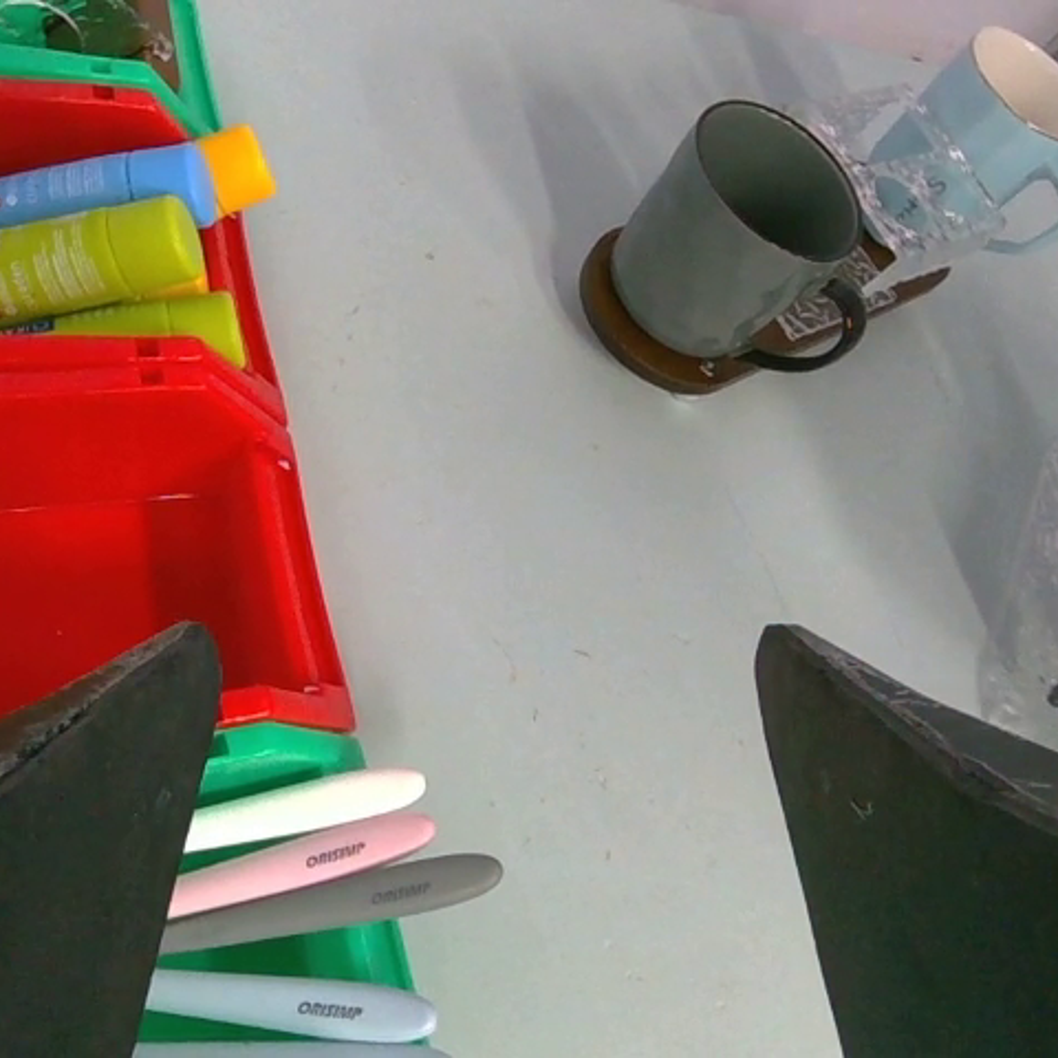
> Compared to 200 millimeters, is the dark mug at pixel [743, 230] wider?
No.
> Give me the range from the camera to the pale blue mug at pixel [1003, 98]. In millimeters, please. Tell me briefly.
Depth: 487 millimeters.
